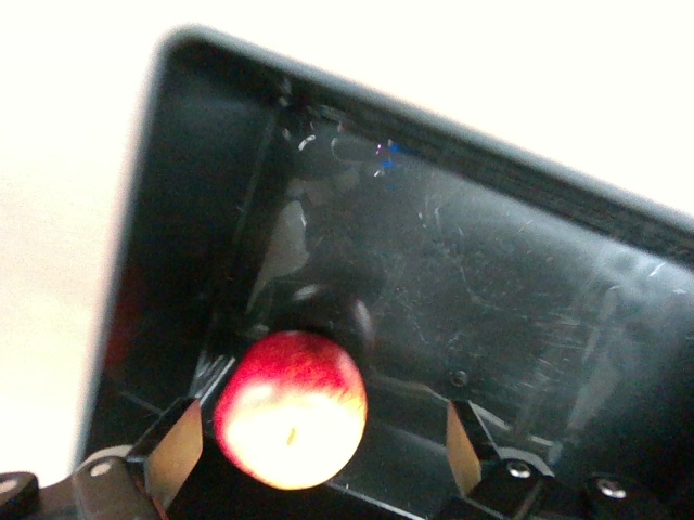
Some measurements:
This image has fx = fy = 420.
<question>how far to the apple at (290, 412) from the fingertips
Answer in m. No need to be exact. Just the number.</question>
<answer>0.03</answer>
